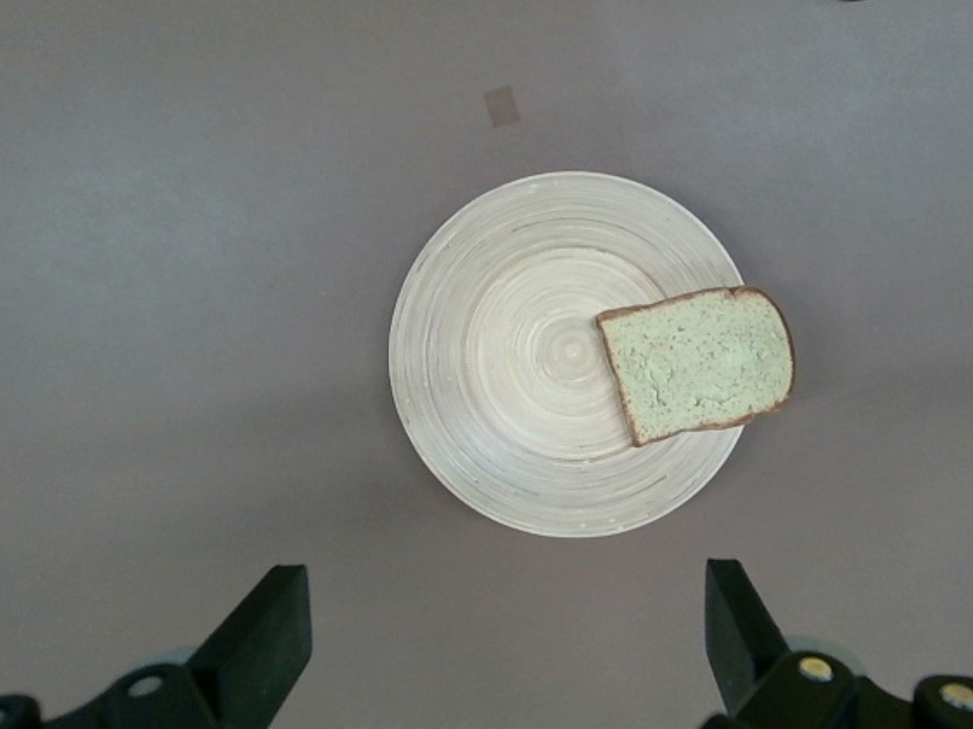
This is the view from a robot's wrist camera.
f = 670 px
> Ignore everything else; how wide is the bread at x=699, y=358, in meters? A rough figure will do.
0.14 meters
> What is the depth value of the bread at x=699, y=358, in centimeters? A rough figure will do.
53 centimeters
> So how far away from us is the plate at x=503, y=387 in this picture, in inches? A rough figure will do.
23 inches
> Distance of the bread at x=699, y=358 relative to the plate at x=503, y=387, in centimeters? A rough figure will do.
17 centimeters
